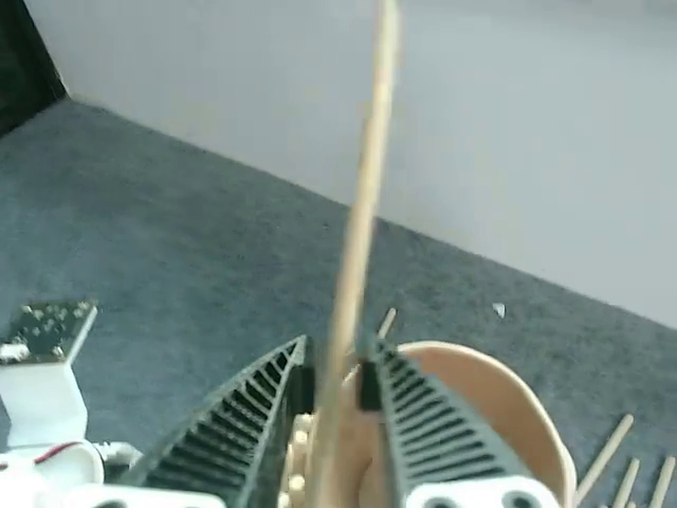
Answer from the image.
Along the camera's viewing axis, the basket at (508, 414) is 17.0 centimetres out.
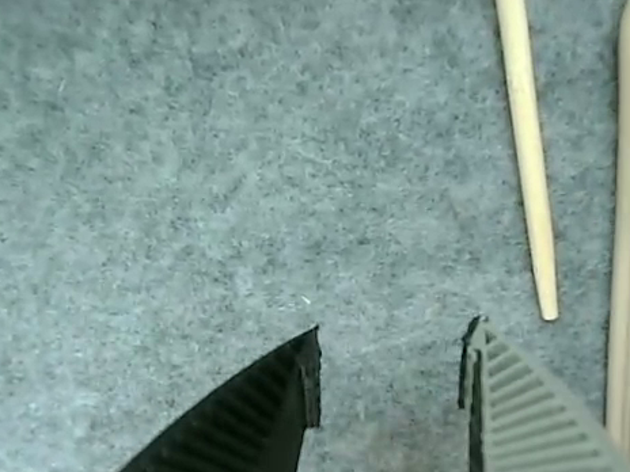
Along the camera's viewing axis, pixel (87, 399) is 16.9 centimetres out.
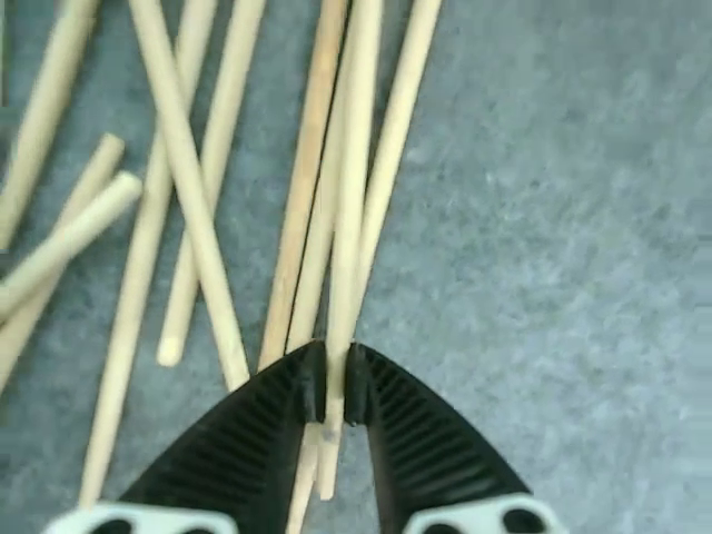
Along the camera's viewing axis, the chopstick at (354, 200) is 11.8 centimetres out.
